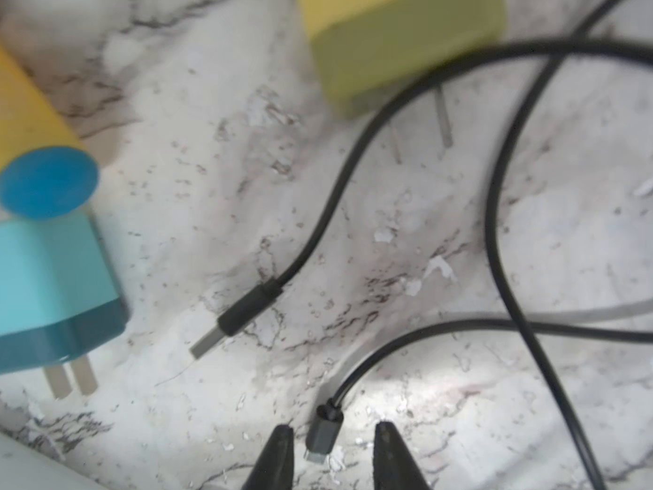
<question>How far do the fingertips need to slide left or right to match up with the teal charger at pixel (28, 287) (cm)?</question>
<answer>9.2 centimeters left</answer>
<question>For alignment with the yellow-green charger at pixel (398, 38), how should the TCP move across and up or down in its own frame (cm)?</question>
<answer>1.5 centimeters right; 9.8 centimeters up</answer>
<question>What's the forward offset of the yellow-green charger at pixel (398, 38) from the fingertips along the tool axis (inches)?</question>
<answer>0.7 inches</answer>
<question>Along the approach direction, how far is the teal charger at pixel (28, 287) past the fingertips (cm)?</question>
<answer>2.0 centimeters</answer>
